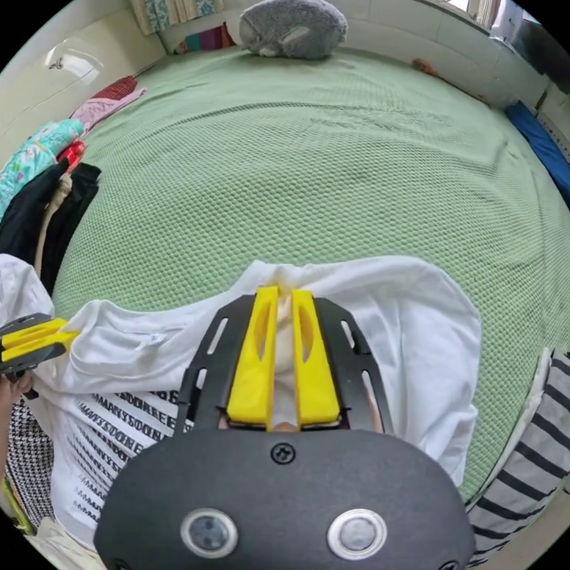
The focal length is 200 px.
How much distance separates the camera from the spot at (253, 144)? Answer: 233 mm
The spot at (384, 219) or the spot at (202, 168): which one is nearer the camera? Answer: the spot at (384, 219)
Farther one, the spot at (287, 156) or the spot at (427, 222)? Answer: the spot at (287, 156)
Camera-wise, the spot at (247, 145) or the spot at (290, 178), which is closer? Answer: the spot at (290, 178)
